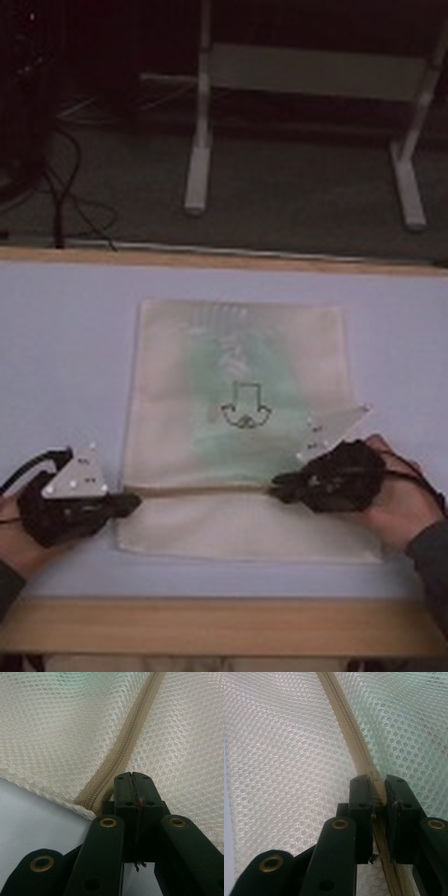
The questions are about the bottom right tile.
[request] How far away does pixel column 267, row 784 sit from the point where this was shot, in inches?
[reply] 4.6 in
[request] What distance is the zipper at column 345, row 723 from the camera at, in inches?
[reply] 4.7 in
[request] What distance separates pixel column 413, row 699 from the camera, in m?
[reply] 0.130 m
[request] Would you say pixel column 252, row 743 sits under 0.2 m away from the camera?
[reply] yes
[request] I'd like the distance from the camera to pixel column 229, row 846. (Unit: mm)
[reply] 113 mm
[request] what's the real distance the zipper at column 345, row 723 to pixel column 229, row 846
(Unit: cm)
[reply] 9.3 cm
